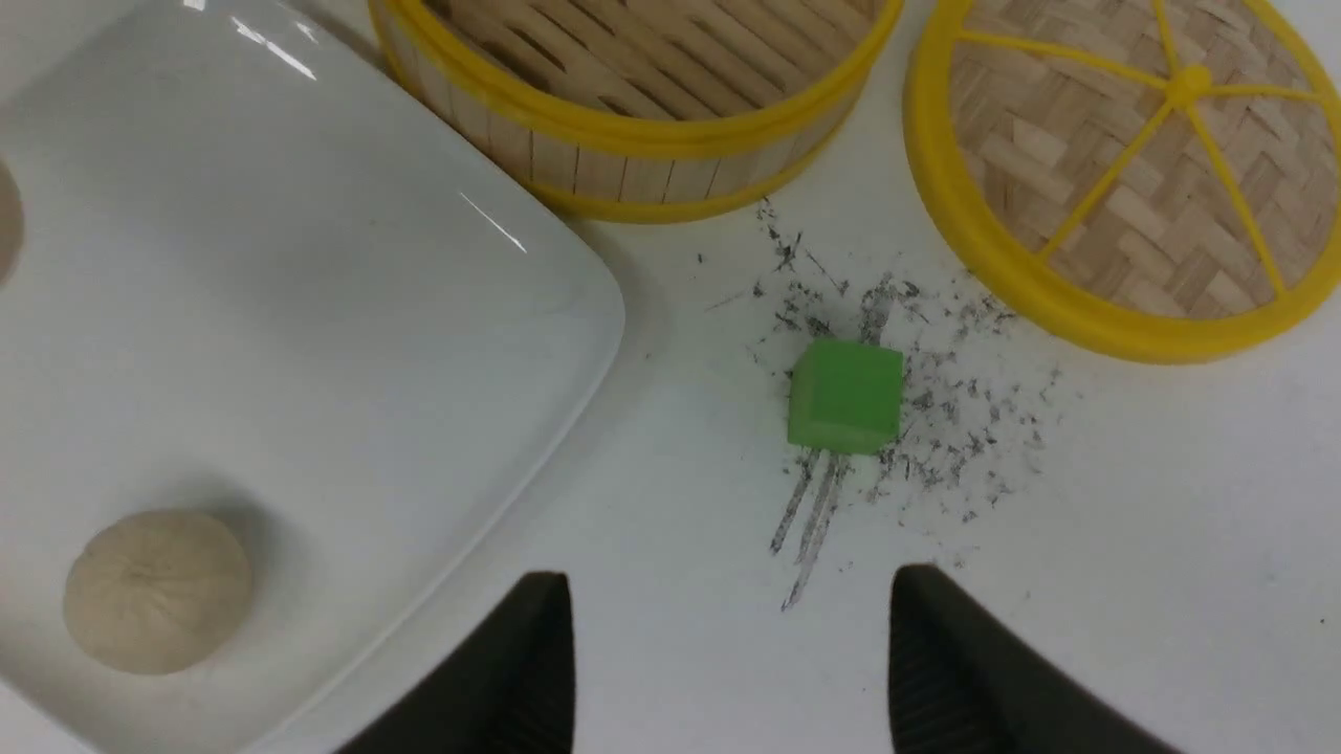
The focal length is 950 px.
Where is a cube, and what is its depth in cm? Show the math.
Position in the image: (850, 373)
Edges: (840, 453), (851, 342)
Span in pixels = √((851 − 840)² + (453 − 342)²) = 112 px
True span ≈ 4.5 cm
Distance from the camera = focal length × true span ÷ span in pixels = 950 × 4.5 ÷ 112 = 38.2 cm
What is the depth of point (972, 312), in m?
0.417
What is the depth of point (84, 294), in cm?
35.4
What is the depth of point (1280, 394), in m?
0.429
